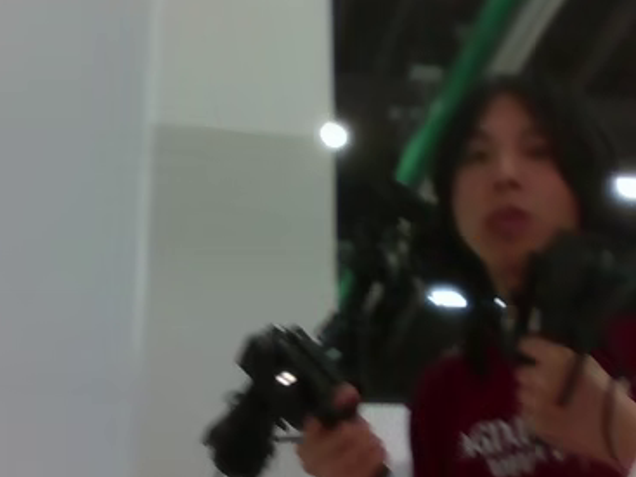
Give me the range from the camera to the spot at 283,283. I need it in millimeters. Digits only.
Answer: 1847
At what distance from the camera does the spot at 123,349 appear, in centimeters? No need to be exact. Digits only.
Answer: 82
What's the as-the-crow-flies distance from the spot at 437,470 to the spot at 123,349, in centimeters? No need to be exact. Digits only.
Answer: 50
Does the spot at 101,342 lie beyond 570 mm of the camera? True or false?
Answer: true
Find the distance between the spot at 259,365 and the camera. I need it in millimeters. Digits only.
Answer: 1024
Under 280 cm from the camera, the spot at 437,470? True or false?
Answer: true
